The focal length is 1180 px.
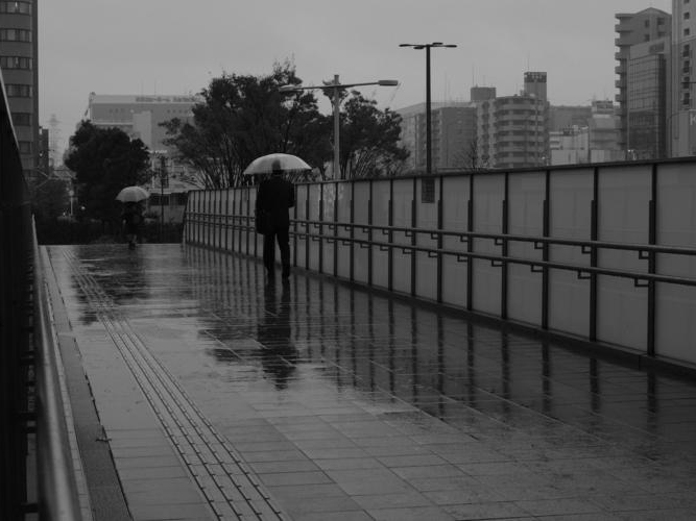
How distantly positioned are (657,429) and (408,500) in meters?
2.24

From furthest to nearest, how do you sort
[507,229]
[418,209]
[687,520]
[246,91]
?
[246,91] > [418,209] > [507,229] > [687,520]

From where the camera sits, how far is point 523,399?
7.90m

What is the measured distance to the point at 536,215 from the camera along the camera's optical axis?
12075mm

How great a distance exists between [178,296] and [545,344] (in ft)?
22.6

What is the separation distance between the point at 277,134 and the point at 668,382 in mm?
41186

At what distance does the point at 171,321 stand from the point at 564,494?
8.23 m

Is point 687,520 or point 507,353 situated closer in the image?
point 687,520

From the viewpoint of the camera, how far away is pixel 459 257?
1412 centimetres

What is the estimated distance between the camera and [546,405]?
766 cm

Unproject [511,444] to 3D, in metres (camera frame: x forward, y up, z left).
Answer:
(6.38, -0.99, -0.88)

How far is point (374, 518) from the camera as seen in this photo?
490 cm

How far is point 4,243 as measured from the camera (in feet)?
11.6

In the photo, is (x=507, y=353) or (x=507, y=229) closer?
(x=507, y=353)

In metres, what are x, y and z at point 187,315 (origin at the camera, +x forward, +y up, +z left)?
(13.68, -0.63, 1.86)

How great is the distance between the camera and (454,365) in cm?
960

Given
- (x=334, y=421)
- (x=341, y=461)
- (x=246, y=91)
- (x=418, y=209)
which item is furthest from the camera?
(x=246, y=91)

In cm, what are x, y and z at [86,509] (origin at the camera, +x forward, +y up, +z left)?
(472, -99, 104)

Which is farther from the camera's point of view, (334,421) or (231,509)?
(334,421)

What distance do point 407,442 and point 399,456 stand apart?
39 cm

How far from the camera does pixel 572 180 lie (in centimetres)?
1130

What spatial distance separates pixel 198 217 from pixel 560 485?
1273 inches

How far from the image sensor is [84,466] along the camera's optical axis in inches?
227
